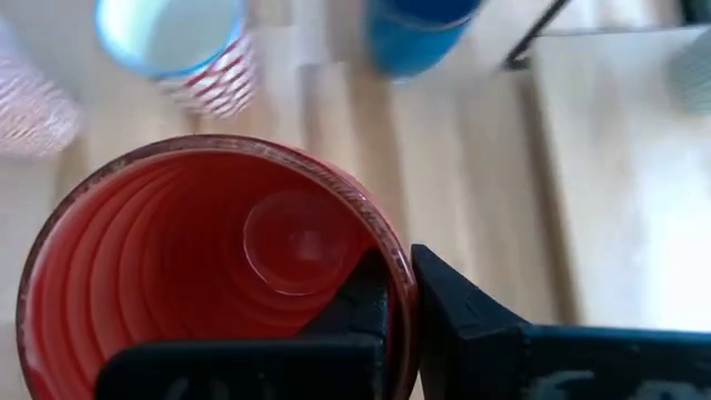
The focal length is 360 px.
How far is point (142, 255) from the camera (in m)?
0.12
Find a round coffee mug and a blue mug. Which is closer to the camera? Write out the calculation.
Round coffee mug: pixel (203, 243), depth: about 13.3 cm
Blue mug: pixel (416, 28), depth: about 24.6 cm
Comparison: 13.3 < 24.6
Closer: round coffee mug
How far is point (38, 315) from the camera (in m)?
0.09
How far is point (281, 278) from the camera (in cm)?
14.5
